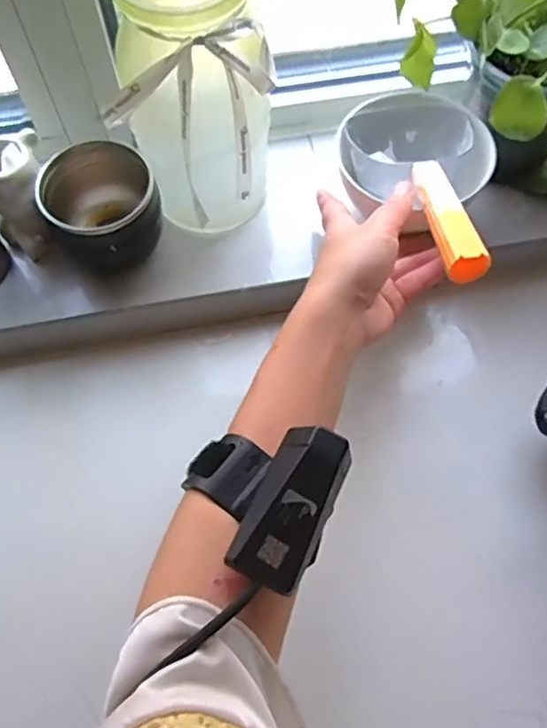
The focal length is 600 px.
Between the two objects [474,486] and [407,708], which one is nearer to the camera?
[407,708]

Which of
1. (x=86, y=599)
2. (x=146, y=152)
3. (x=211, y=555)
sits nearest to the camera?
(x=211, y=555)

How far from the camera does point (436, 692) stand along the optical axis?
1.335ft

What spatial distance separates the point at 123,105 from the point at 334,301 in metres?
0.166

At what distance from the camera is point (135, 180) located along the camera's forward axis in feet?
1.504

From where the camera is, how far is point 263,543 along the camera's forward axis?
0.247 metres

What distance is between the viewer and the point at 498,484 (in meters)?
0.459

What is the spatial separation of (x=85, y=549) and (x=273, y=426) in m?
0.290

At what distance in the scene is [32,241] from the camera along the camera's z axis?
1.562 feet

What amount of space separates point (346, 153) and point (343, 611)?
0.333 meters

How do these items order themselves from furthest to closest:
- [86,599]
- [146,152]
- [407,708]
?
[86,599], [146,152], [407,708]

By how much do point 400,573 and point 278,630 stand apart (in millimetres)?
174

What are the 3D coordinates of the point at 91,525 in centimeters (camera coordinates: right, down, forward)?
(-15.8, 14.1, 51.5)

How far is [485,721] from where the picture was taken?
15.68 inches

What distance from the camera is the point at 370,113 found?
46.3 cm

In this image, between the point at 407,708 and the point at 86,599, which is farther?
the point at 86,599

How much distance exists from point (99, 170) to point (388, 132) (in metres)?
0.220

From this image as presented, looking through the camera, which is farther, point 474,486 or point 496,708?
point 474,486

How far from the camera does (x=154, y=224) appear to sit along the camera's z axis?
1.567ft

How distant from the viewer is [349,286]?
353 millimetres

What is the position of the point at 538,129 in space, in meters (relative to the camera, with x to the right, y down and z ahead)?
(0.170, -0.150, 0.398)

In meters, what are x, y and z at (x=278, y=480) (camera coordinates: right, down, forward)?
(0.002, 0.050, 0.256)

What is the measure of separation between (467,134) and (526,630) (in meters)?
0.364
